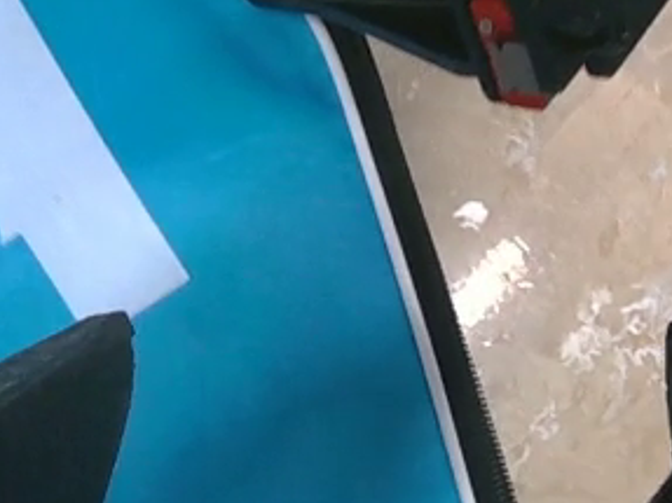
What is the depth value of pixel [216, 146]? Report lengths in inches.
Approximately 8.1 in
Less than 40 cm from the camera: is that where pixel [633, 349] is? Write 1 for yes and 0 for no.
1
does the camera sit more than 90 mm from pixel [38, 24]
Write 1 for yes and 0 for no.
1
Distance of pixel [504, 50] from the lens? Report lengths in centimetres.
Approximately 12.7 cm
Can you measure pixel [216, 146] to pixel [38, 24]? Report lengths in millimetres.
Approximately 48 mm
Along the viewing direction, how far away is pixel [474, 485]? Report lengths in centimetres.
Approximately 20.6 cm
